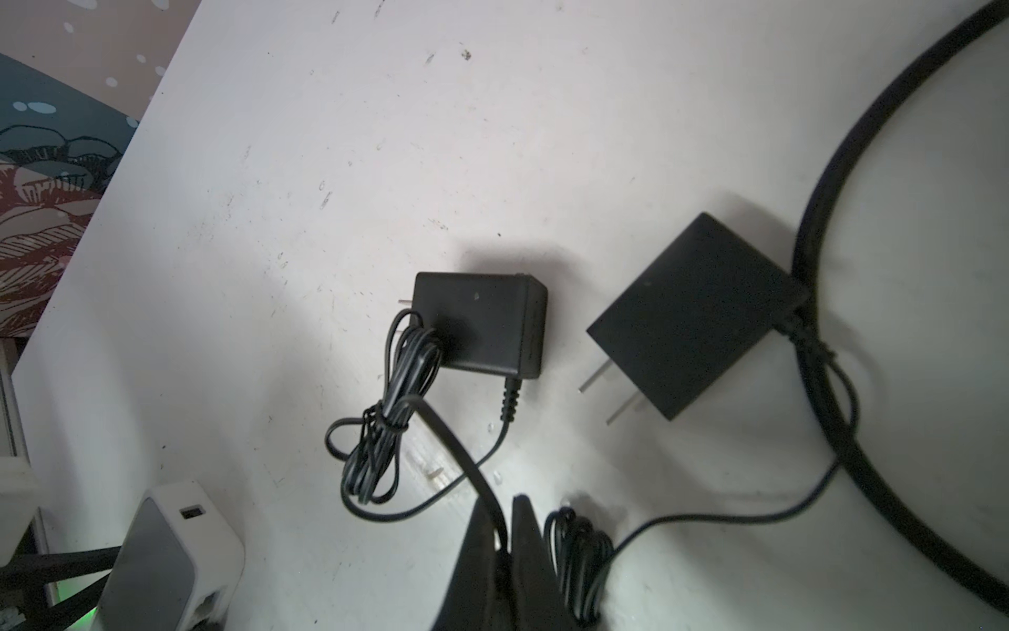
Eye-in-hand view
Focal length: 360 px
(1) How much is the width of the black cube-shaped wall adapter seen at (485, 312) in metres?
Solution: 0.033
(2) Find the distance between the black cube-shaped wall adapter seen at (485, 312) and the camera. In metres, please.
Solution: 0.130
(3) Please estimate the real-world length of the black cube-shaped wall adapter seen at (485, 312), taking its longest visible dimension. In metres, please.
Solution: 0.048
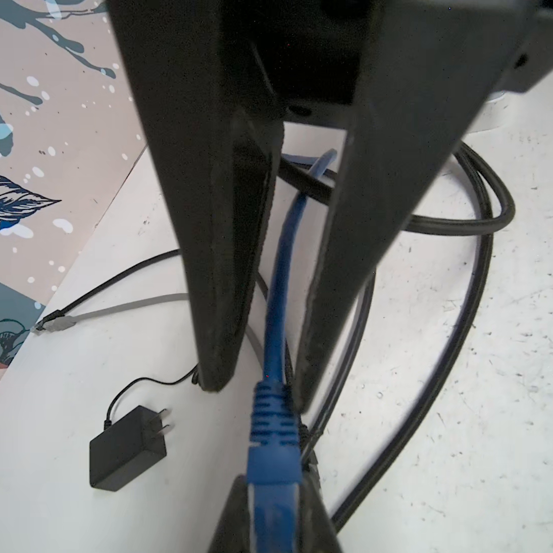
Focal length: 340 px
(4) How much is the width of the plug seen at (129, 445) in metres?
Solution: 0.041
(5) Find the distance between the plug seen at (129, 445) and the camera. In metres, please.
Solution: 0.242
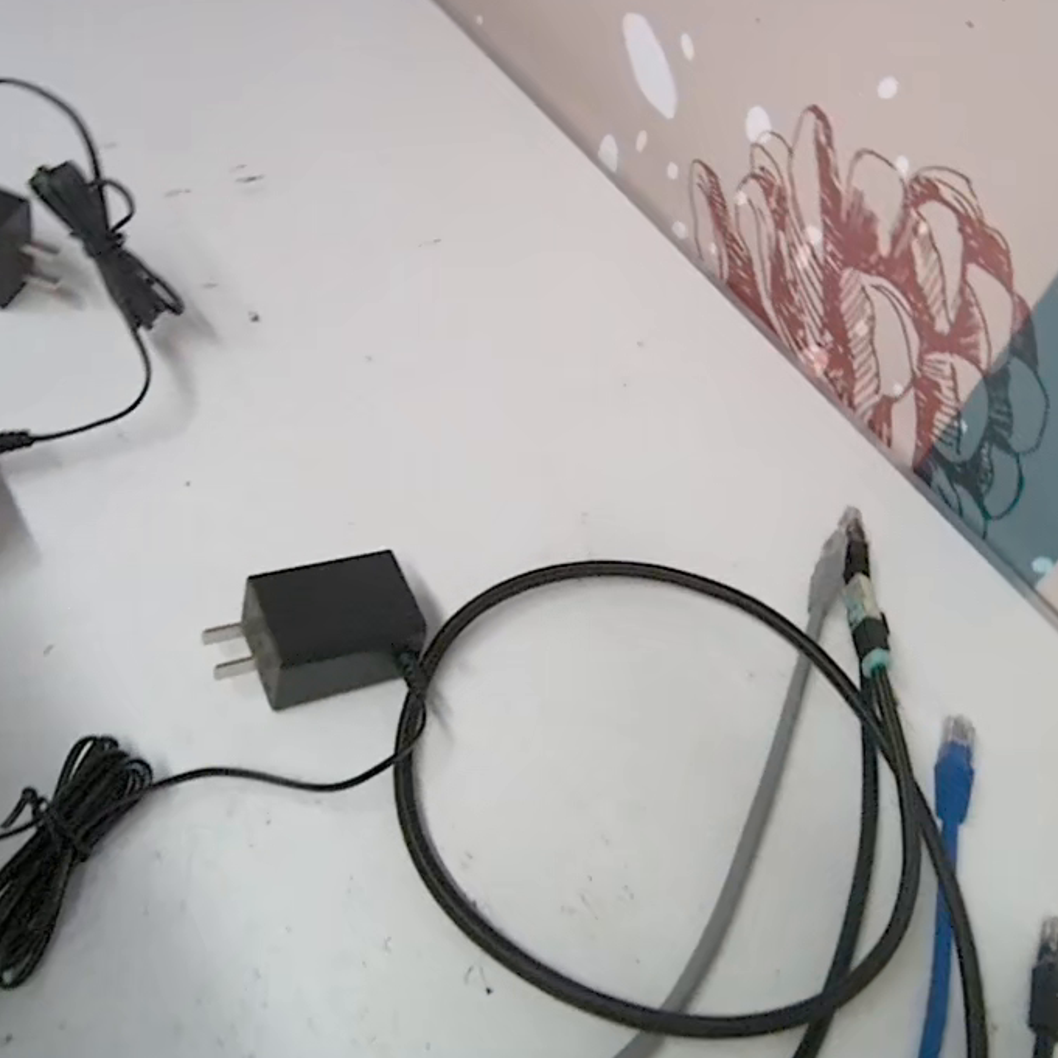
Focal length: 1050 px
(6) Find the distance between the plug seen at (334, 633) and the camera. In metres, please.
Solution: 0.328
